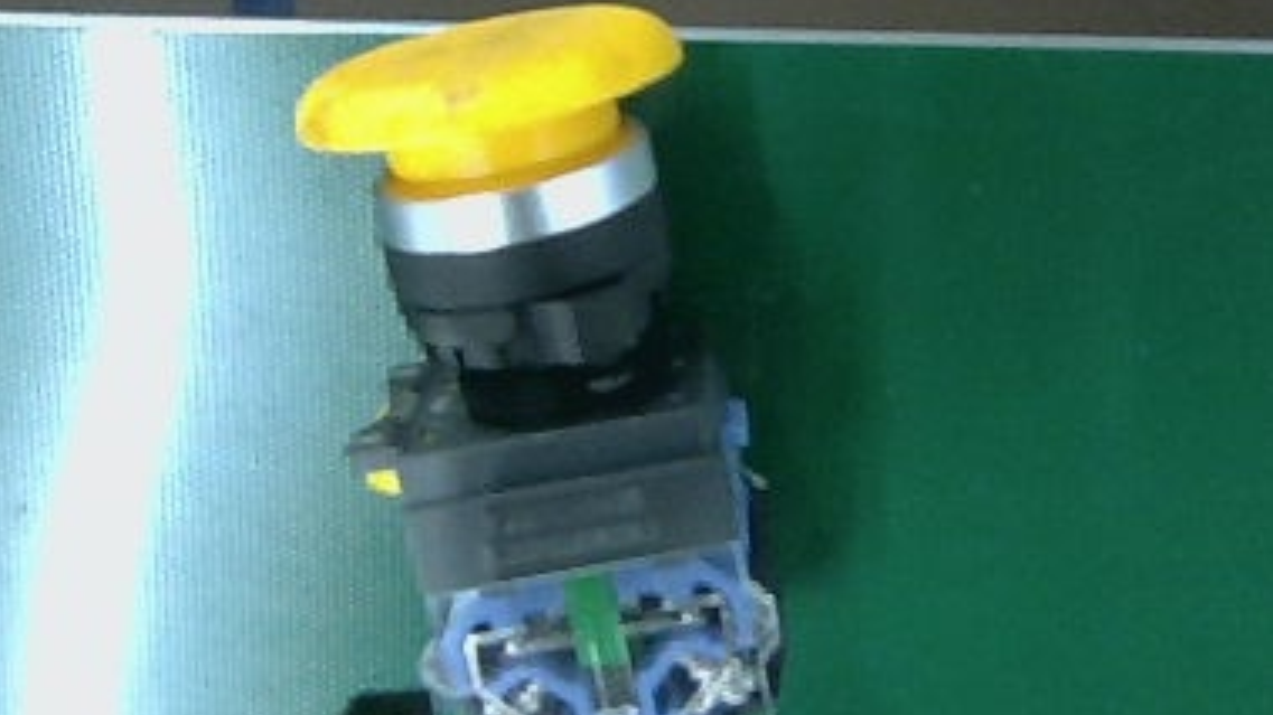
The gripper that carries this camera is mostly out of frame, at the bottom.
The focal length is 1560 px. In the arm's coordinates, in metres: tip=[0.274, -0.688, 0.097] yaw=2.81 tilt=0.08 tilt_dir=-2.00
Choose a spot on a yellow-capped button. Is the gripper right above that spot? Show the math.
Yellow-capped button: pixel (498, 102)
Going straight down, the gripper lands at: (882, 616)
Offset right in the image ≈ -0.039 m
Offset up in the image ≈ 0.063 m
Image right, in the arm's axes = (cos(yaw), sin(yaw)) = (cos(2.81), sin(2.81)) = (-0.946, 0.326)
Image up, in the arm's axes = (-sin(yaw), cos(yaw)) = (-0.326, -0.946)
Move = offset right * image right + offset up * image up = -0.039 * (-0.946, 0.326) + 0.063 * (-0.326, -0.946) = (0.016, -0.072) m
New position = tip + move = (0.274, -0.688) + (0.016, -0.072) = (0.290, -0.760) m
Distance to move = sqrt(0.016^2 + (-0.072)^2) = 0.074 m
Lined up (within 0.02 m)? 0.074 >= 0.02, so no
